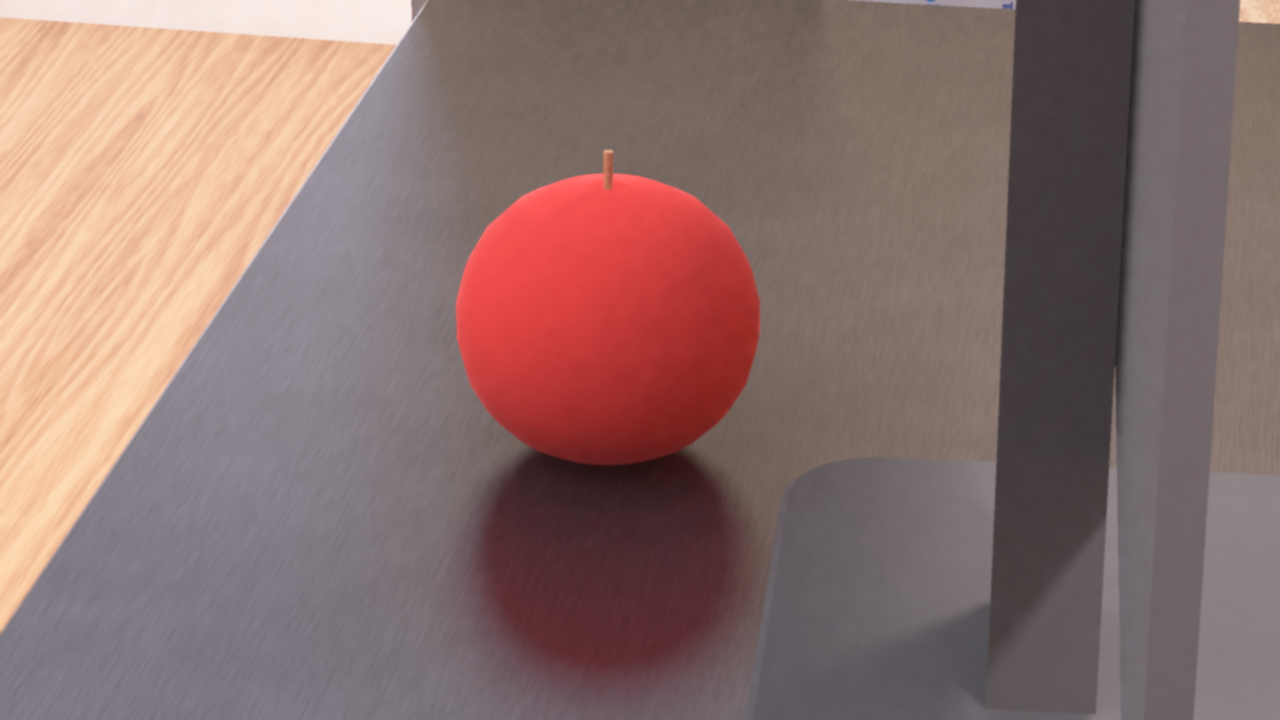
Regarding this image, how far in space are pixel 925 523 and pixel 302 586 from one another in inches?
6.15

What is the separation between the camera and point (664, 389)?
1034 mm

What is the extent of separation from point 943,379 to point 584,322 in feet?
0.454

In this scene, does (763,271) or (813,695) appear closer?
(813,695)

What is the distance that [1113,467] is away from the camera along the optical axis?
1071mm

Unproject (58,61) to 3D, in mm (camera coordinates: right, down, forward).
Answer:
(-567, -291, 3950)

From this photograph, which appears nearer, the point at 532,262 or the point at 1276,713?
the point at 1276,713

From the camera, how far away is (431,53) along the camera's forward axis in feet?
4.519

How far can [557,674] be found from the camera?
0.962m

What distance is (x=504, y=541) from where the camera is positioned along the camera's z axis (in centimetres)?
102.8

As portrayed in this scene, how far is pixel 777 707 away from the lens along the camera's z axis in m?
0.926

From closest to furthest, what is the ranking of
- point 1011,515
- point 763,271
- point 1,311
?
point 1011,515, point 763,271, point 1,311

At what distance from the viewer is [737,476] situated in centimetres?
106.4

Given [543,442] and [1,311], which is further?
[1,311]

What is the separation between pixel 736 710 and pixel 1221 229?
0.340 meters

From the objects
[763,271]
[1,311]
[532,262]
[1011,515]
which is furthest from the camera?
[1,311]

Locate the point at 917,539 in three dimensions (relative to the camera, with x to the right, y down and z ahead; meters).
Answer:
(0.069, 0.045, 1.007)

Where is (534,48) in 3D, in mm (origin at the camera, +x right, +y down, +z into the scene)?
(-36, -106, 1383)

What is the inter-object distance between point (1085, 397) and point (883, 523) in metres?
0.132

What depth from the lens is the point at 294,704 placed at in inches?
37.29

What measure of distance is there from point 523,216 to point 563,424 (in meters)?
0.055

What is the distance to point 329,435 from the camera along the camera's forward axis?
1087 millimetres

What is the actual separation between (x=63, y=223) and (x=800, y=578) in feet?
8.622
